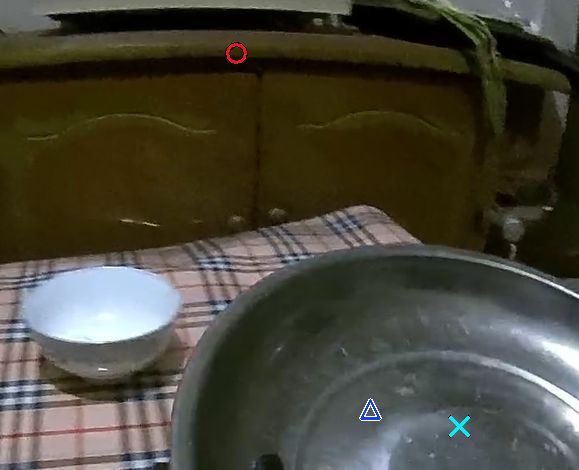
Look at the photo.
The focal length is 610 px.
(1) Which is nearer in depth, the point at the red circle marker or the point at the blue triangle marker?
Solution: The point at the blue triangle marker is closest.
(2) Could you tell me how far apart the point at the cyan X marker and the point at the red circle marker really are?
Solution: Estimated: 64.8 cm.
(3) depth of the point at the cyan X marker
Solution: About 20.3 cm from the camera.
